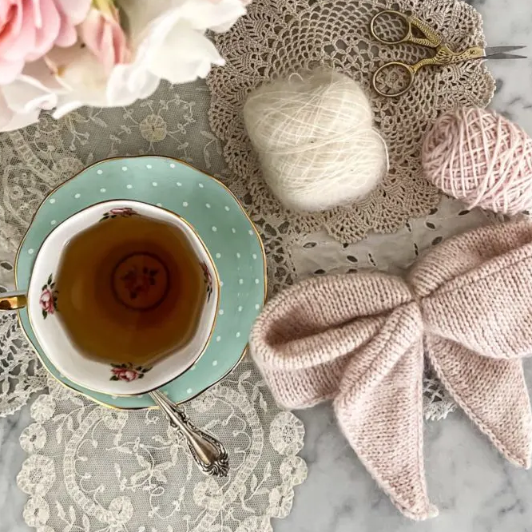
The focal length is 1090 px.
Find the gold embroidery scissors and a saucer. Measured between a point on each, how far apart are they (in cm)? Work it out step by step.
Gold embroidery scissors: at (434, 45), depth ≈ 63.0 cm
Saucer: at (206, 223), depth ≈ 63.1 cm
Offset in the image plane ≈ 16.6 cm
Depth offset = 63.1 − 63.0 = 0.1 cm
Distance = √(offset in the image plane² + depth offset²) = √(16.6² + 0.1²) = 16.6 cm
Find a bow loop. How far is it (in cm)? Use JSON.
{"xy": [498, 291], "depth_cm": 60.5}
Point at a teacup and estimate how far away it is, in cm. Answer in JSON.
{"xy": [122, 296], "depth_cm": 62.4}
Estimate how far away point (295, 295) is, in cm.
61.7
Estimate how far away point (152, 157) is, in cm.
62.2
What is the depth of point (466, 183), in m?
0.60
